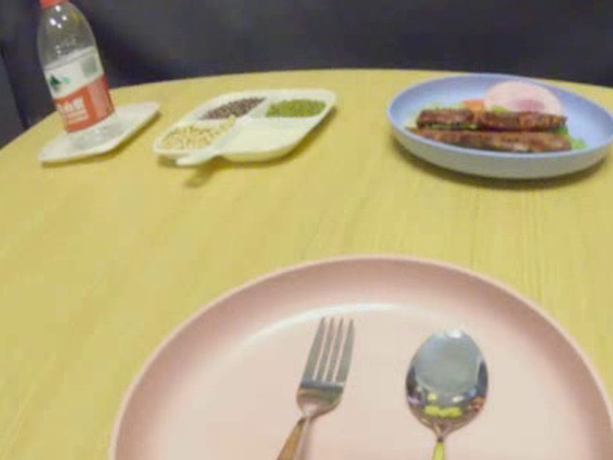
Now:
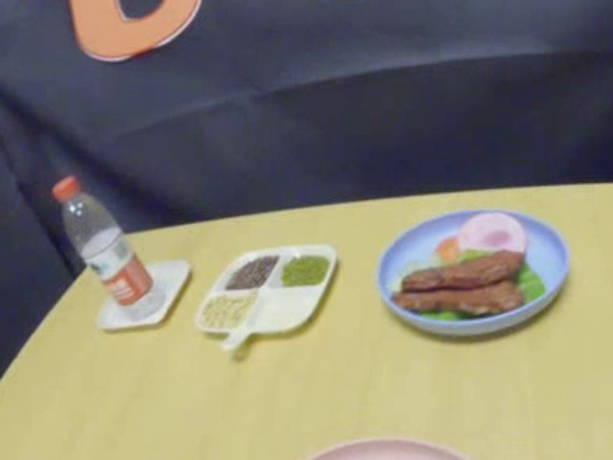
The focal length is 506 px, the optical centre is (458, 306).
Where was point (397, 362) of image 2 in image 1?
[402, 194]
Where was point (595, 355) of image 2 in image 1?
out of view
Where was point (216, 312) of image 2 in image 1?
[180, 138]
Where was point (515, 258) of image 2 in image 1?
[553, 118]
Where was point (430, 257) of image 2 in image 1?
[453, 104]
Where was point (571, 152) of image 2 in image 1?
[602, 65]
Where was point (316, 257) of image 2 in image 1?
[311, 100]
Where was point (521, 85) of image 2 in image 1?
out of view
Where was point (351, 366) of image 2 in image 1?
[337, 198]
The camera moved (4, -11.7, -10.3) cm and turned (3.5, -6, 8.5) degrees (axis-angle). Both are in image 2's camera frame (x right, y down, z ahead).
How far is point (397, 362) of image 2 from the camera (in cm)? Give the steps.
Same point in image 1: (402, 194)
Lens distortion: too large to triangulate
Depth by eye ≈ 44.8 cm
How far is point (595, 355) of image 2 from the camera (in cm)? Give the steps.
Same point in image 1: out of view, so can't triangulate
Depth by eye ≈ 42.3 cm
